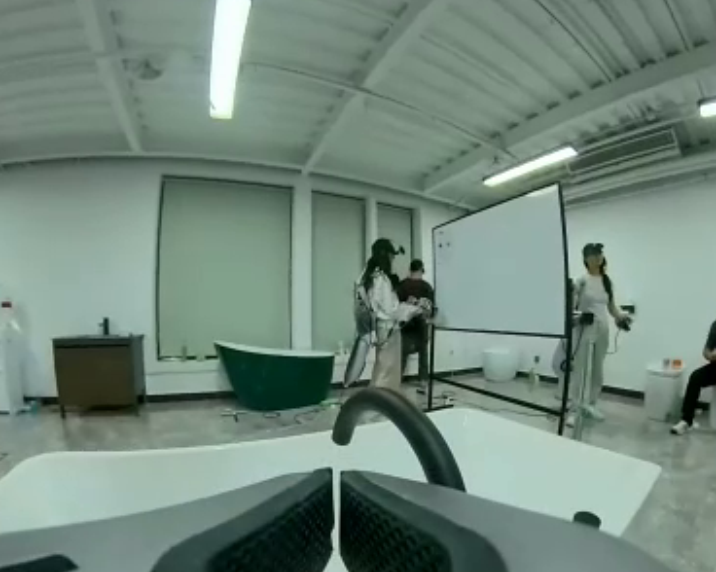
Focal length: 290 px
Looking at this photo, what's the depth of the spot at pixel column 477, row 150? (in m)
4.035 metres.
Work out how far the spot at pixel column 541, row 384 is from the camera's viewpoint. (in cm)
398.6 centimetres.
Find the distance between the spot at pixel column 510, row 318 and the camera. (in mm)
2352 millimetres.
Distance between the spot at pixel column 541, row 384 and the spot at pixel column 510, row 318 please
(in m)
2.538 metres.
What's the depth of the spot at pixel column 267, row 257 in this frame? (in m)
4.200 metres.
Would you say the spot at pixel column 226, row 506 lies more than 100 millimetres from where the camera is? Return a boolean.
False
